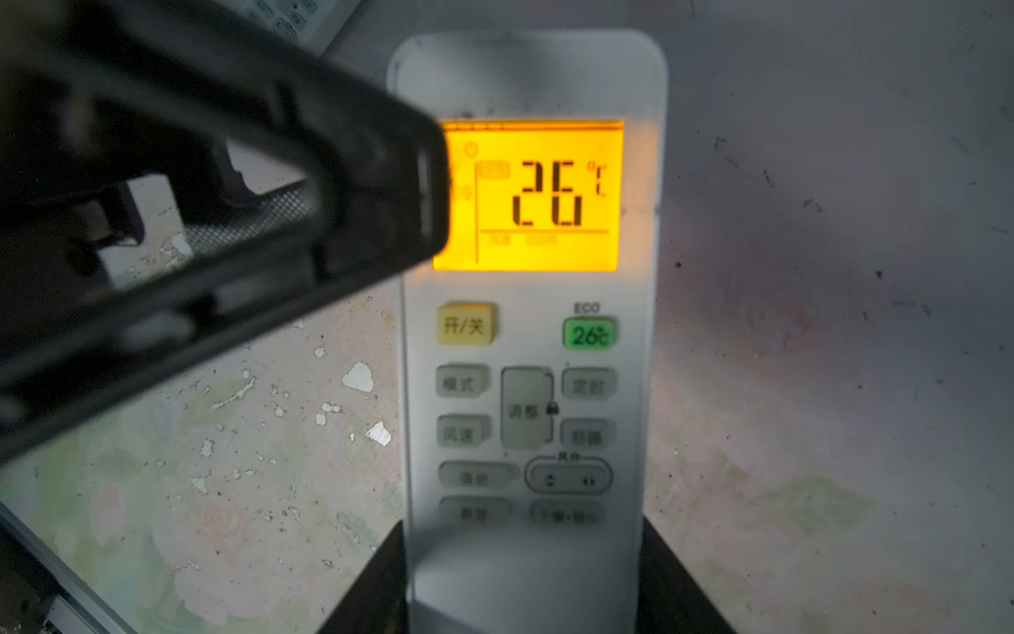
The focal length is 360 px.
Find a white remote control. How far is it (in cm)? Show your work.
Location: (529, 307)
Endpoints: (400, 332), (652, 332)
Apparent size = 652 - 400 = 252 px
Physical size: about 5.2 cm
Depth = focal length * physical size / apparent size = 360 * 5.2 / 252 = 7.4 cm
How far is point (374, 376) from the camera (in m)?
0.225
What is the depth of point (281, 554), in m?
0.239
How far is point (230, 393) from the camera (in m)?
0.244
